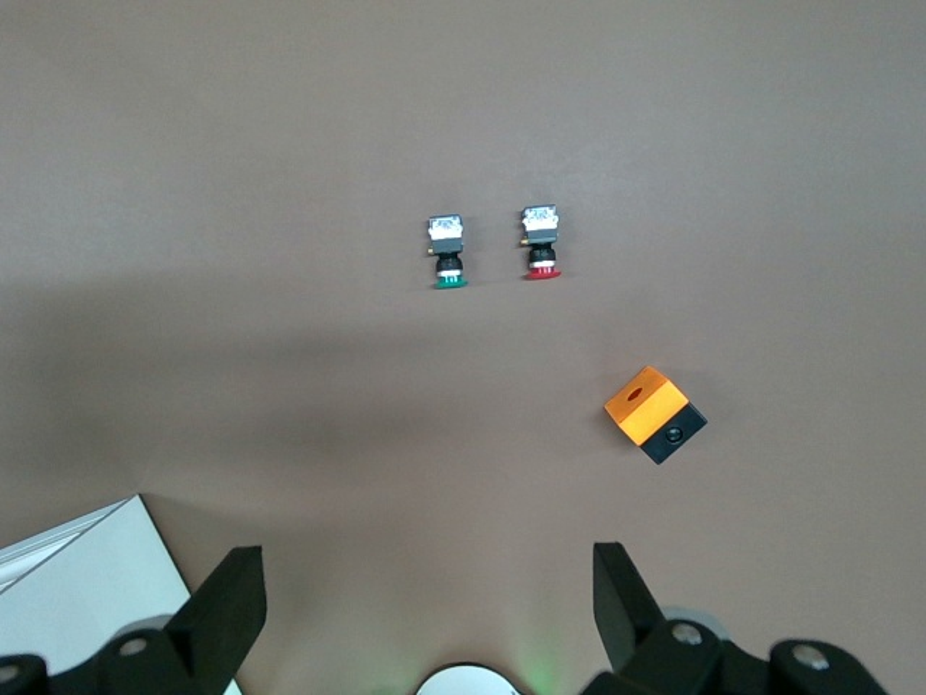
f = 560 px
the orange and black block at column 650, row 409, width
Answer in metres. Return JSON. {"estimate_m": 0.091}
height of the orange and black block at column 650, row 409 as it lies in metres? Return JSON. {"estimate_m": 0.078}
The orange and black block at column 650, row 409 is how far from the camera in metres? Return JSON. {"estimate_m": 0.588}
